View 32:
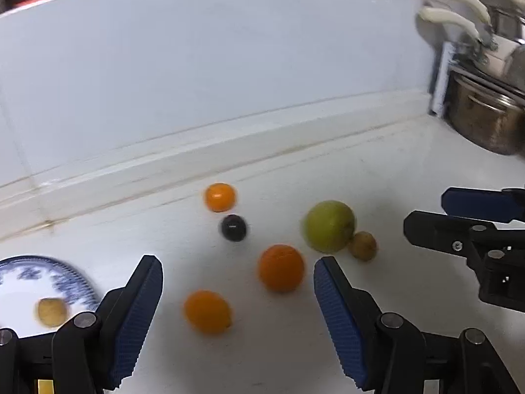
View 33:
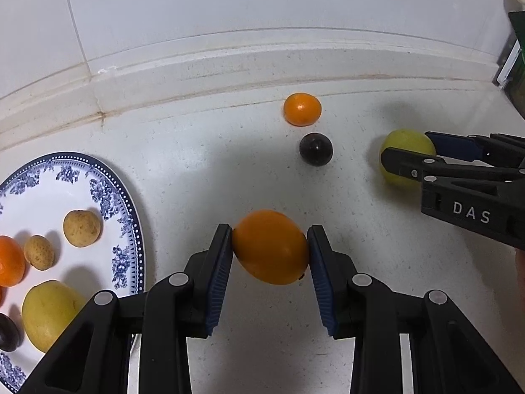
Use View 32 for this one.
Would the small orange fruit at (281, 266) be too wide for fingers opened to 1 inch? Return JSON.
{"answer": true}
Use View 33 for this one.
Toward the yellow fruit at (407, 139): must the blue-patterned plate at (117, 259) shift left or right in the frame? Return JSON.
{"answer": "right"}
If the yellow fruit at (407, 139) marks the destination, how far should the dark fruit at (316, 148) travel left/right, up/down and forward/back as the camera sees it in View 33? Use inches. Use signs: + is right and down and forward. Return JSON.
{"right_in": 2.8, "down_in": -0.3, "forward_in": -0.7}
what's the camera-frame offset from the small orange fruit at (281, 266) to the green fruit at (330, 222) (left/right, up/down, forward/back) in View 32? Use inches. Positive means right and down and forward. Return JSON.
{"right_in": 1.8, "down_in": -1.2, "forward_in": 0.9}
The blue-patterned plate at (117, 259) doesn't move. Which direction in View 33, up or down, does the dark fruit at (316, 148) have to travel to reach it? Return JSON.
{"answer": "down"}
